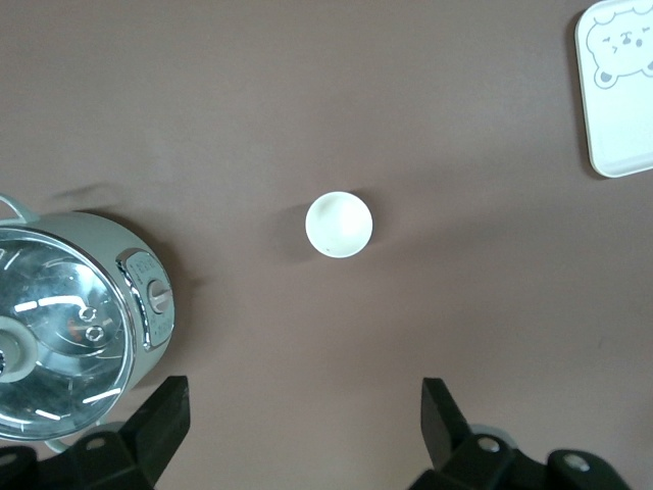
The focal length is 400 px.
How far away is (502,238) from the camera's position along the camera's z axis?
557 mm

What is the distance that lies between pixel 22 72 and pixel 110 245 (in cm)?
26.2

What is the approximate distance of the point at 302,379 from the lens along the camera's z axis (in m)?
0.581

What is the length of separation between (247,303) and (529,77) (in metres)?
0.490

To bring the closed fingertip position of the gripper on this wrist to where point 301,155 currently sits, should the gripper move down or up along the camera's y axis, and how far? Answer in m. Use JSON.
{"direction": "up", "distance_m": 0.187}

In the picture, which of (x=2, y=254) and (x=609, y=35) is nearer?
(x=2, y=254)

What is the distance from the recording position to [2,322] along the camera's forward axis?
0.382 m

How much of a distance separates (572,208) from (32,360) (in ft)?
2.251

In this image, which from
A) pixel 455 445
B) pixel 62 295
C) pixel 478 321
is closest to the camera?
pixel 455 445

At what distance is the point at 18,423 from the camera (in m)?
0.448

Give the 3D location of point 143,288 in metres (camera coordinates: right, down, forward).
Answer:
(-0.212, 0.044, 0.448)

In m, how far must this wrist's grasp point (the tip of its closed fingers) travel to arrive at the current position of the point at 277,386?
0.446

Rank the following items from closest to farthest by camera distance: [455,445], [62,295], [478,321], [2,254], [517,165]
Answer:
1. [455,445]
2. [2,254]
3. [62,295]
4. [517,165]
5. [478,321]

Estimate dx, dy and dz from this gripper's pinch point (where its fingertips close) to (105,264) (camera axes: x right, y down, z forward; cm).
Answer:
(-22.7, -4.6, 25.2)

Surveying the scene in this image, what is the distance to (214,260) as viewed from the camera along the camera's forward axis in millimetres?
545

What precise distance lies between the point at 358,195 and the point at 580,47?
350 millimetres

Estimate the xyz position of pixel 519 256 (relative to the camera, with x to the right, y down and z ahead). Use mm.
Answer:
(272, 10, 562)

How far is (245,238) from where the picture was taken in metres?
0.542

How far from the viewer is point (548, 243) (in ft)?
1.840

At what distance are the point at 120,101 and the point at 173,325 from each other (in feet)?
1.007

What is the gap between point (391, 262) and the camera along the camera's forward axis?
1.824ft

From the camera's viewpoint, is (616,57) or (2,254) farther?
(616,57)

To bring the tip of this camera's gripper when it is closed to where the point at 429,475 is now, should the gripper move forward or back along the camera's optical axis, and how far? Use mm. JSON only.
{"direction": "back", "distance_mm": 78}

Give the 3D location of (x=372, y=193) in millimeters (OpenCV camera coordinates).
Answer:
(59, -76, 538)

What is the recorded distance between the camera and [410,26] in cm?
50.3

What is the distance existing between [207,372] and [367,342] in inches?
9.34

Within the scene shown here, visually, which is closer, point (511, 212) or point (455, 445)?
point (455, 445)
